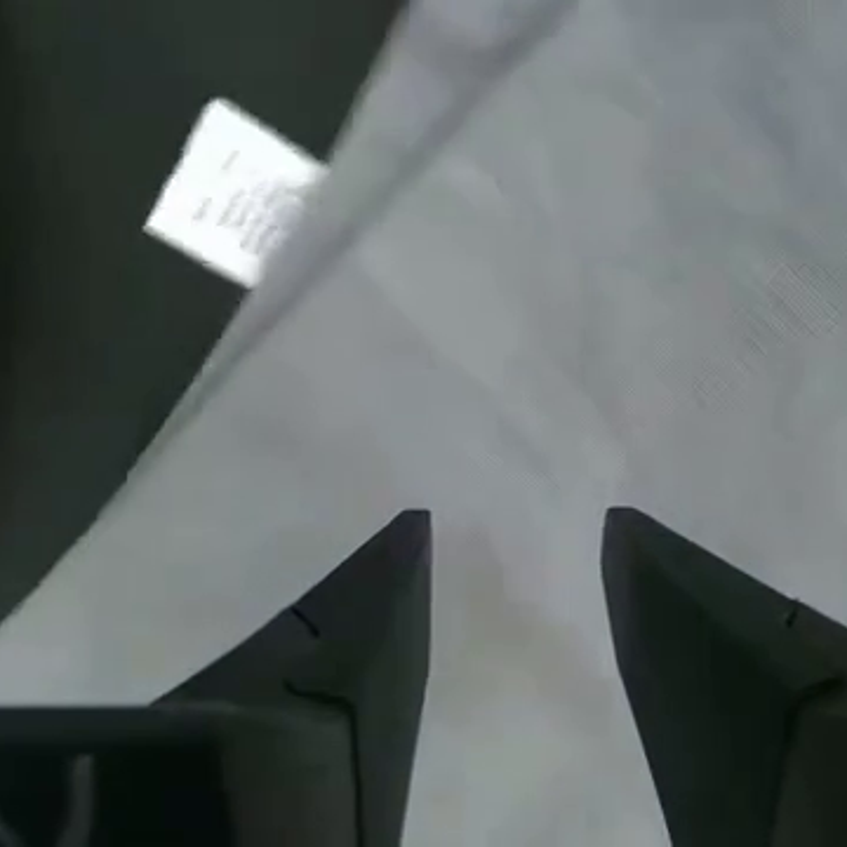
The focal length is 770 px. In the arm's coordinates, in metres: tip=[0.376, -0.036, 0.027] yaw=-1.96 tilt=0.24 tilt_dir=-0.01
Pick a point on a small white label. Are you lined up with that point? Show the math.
Small white label: at (236, 196)
Going straight down, the gripper lands at: (536, 494)
Offset right in the picture ≈ -0.056 m
Offset up in the picture ≈ 0.055 m
Picture right, in the arm's axes = (cos(yaw), sin(yaw)) = (cos(-1.96), sin(-1.96)) = (-0.379, -0.925)
Picture up, in the arm's axes = (-sin(yaw), cos(yaw)) = (0.925, -0.379)
Move = offset right · picture right + offset up · picture up = -0.056 · (-0.379, -0.925) + 0.055 · (0.925, -0.379) = (0.072, 0.031) m
New position = tip + move = (0.376, -0.036) + (0.072, 0.031) = (0.448, -0.005) m
Length of the move = √(0.072² + 0.031²) = 0.078 m
Lined up (within 0.02 m)? 0.078 ≥ 0.02, so no
